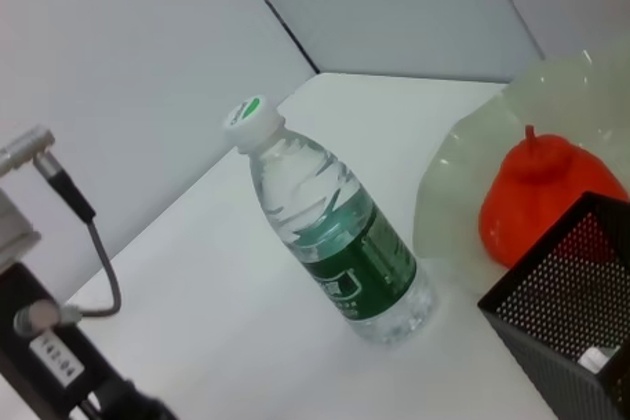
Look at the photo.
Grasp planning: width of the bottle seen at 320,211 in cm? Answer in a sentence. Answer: My estimate is 5.7 centimeters.
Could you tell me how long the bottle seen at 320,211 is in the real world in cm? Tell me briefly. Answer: 18.0 centimeters, roughly.
